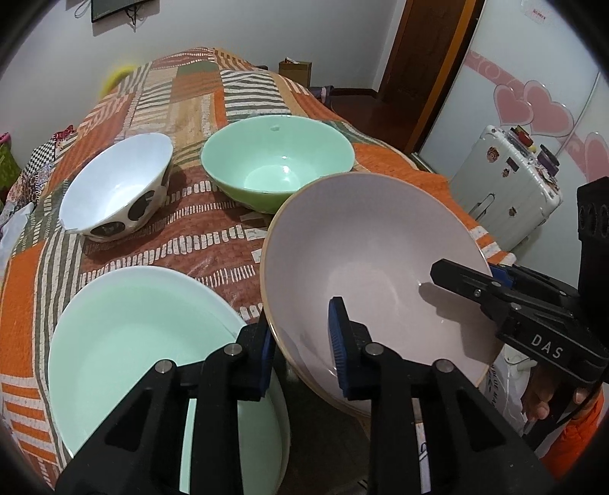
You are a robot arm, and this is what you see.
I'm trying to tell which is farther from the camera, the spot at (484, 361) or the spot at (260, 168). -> spot at (260, 168)
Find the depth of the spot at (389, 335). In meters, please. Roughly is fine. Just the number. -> 0.15
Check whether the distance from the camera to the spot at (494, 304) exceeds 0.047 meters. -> Yes.
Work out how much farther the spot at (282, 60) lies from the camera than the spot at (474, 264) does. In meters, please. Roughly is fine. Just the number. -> 1.17
